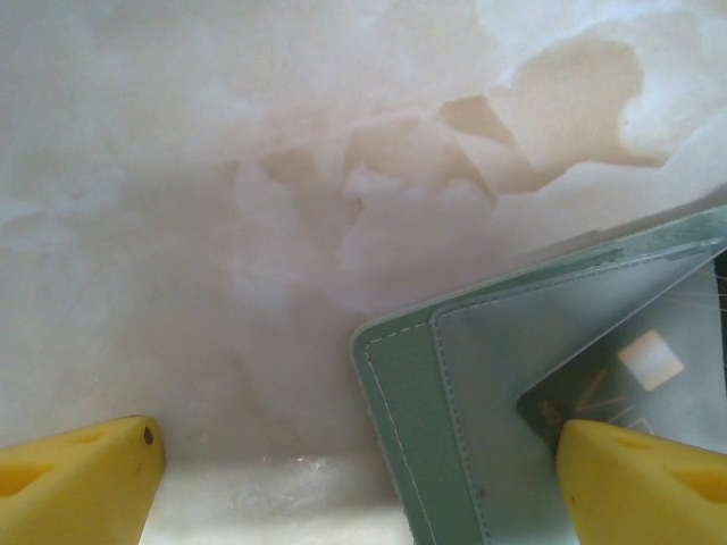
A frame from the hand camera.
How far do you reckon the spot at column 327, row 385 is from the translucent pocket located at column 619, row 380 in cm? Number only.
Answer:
6.1
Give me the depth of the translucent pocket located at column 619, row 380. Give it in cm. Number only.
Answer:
9.3
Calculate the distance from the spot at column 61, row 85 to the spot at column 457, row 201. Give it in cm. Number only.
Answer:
7.8
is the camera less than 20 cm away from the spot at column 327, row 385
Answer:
yes
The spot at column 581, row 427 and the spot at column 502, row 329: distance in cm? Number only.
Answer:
2.4
